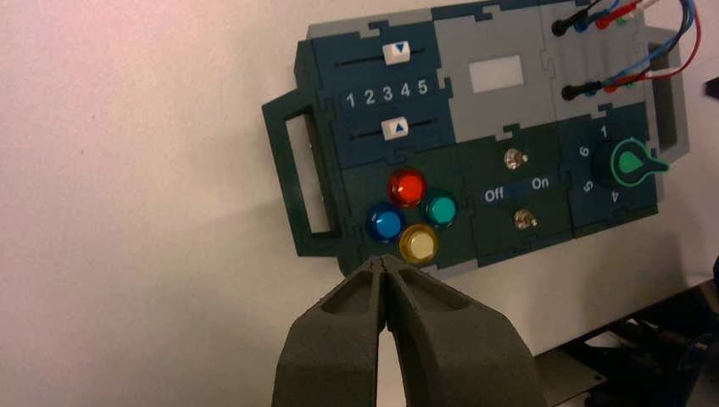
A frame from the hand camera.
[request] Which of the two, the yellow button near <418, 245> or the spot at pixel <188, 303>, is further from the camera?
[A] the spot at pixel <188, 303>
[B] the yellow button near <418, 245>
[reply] [A]
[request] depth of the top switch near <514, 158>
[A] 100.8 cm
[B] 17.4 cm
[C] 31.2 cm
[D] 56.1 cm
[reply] [C]
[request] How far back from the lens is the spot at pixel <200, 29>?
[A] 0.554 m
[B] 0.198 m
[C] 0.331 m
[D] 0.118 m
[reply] [C]
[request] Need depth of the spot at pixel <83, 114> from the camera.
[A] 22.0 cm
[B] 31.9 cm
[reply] [B]
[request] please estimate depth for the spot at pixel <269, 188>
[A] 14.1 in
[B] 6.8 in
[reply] [A]
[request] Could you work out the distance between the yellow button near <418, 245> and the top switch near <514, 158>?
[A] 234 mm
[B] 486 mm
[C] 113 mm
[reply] [C]
